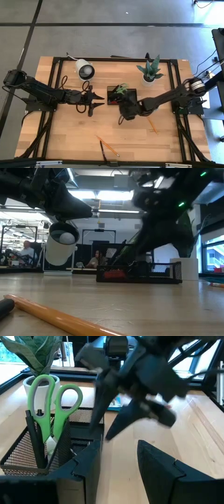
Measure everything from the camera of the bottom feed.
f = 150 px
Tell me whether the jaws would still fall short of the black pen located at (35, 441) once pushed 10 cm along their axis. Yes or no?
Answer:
No.
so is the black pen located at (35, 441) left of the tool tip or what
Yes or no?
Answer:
Yes.
